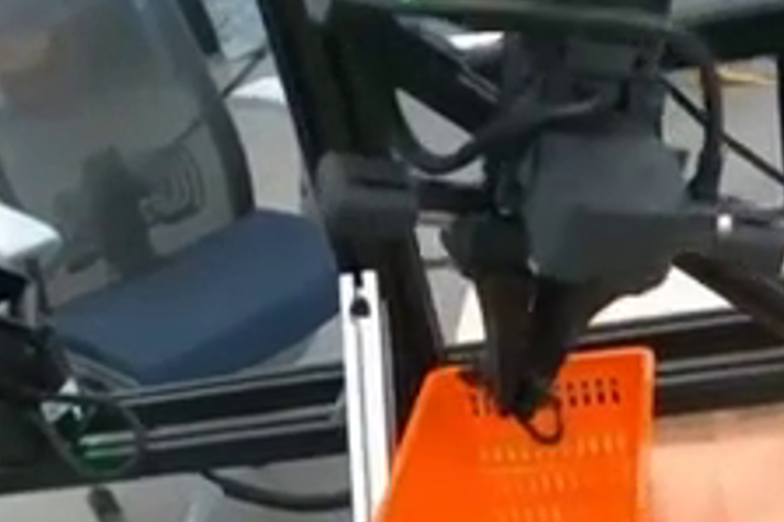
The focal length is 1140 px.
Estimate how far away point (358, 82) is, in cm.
52.3
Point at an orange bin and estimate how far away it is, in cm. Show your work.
Pixel: (519, 509)
Edges: (386, 497), (649, 497)
Span in pixels = 649 − 386 = 263 px
Real span ≈ 12.1 cm
Depth = focal length × real span / span in pixels = 1140 × 12.1 / 263 = 52.4 cm
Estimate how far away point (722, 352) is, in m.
0.61
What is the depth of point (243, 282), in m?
1.97
